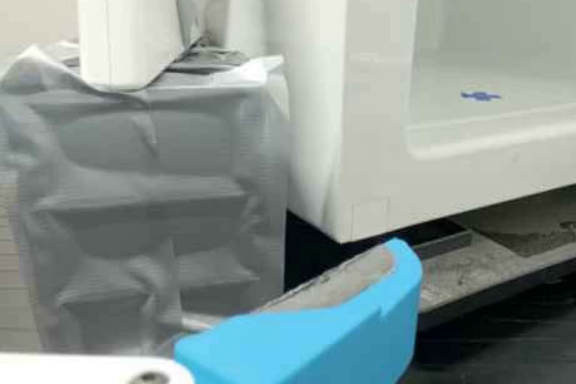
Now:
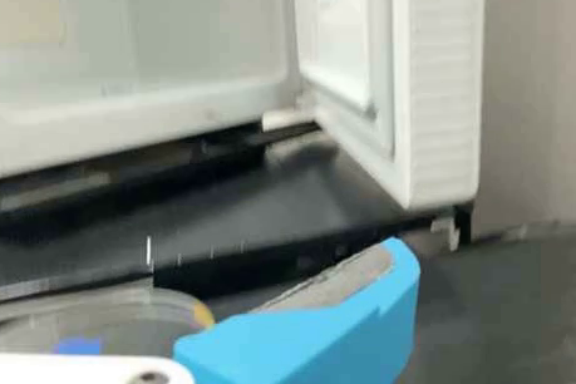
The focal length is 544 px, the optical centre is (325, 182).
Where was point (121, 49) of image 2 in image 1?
[427, 24]
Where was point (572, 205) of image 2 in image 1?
out of view
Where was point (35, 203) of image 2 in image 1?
[452, 303]
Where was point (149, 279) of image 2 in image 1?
out of view
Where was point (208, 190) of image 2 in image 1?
out of view
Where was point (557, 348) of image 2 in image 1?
out of view
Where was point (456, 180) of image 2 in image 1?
out of view
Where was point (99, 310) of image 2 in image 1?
out of view
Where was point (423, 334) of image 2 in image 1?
out of view
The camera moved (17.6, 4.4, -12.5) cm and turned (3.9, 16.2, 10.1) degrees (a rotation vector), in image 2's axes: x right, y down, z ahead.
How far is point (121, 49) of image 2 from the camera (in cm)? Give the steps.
In image 1: (427, 24)
Lens distortion: small
Without the rotation = (427, 24) rotated by (-3.9, -16.2, -10.1) degrees = (247, 63)
Shift in x = 247 - 121 = 126 px
Pixels from centre = 247 - 325 = -78 px
Depth = (focal length · move right - pixels from centre · move ahead) / shift = (544 · 17.6 - (-78) · (-12.5)) / 126 = (9574.4 - 975) / 126 = 8599.4 / 126 = 68.2 cm
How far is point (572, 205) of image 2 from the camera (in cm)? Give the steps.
In image 1: out of view, so can't triangulate
Depth by eye ≈ 33.2 cm
